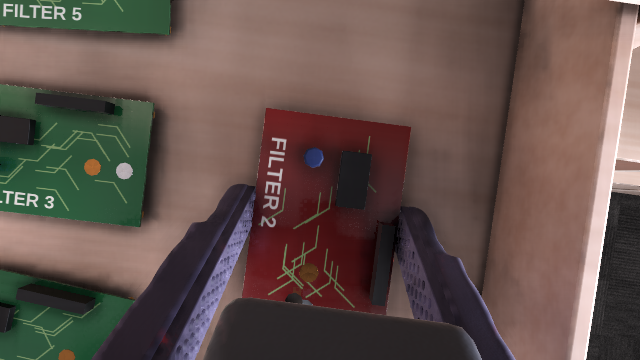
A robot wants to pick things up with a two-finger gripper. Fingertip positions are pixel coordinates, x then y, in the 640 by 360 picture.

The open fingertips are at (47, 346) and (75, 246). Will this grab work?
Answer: Yes

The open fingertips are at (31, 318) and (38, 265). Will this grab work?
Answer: Yes

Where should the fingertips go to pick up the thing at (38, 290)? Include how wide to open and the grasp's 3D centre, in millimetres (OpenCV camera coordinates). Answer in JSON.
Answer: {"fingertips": [[53, 326], [67, 267]], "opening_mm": 29, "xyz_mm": [-123, 55, 186]}

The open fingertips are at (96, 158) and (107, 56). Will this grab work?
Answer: Yes

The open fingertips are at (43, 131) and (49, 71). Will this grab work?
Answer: Yes

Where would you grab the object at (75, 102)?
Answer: [[77, 135], [80, 75]]

